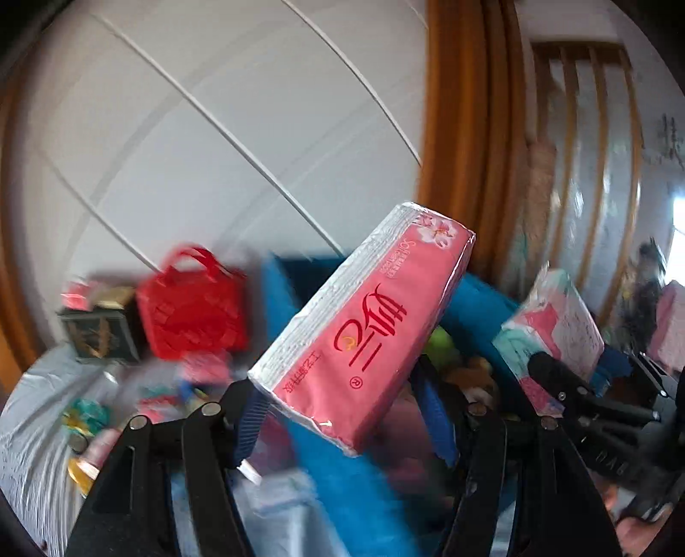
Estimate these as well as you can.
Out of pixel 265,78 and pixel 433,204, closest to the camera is pixel 265,78.
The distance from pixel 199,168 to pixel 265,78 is 296 millimeters.
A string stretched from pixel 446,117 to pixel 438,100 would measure 59 millimeters.
